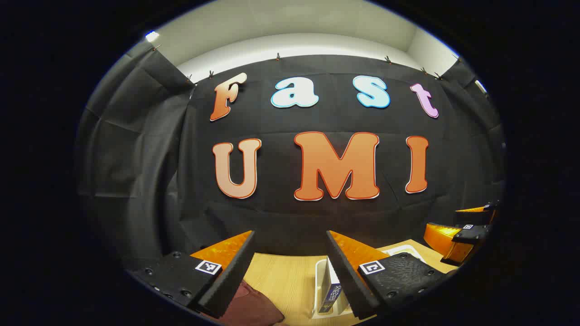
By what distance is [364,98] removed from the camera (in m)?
0.542

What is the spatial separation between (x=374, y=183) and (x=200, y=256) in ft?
2.059

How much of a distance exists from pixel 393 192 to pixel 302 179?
0.421 metres

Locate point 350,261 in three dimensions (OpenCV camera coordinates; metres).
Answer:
(0.044, 0.078, 0.075)

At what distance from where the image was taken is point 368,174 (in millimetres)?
540

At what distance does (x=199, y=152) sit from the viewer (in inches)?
29.54

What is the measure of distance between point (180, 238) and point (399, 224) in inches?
45.65

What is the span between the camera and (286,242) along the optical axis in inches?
24.83

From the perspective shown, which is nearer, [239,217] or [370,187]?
[370,187]

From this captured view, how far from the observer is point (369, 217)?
1.816 ft

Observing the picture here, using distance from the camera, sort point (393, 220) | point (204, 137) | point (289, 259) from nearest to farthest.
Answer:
point (393, 220) → point (289, 259) → point (204, 137)

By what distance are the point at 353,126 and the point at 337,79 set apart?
312 millimetres

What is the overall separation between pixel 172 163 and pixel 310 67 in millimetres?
1035

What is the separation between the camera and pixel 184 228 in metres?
0.595

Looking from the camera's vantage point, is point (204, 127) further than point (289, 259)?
Yes

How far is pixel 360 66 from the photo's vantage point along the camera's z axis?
55.4 centimetres

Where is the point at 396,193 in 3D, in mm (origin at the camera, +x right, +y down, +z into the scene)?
(468, 138, 495)

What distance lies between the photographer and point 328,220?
58.8 centimetres

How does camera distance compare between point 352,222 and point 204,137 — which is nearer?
point 352,222

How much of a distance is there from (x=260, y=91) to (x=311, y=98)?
28.6cm

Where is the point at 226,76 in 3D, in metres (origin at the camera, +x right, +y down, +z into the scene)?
(-0.420, -0.684, 0.741)

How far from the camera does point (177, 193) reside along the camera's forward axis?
0.659m

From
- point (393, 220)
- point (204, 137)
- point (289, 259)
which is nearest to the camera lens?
point (393, 220)
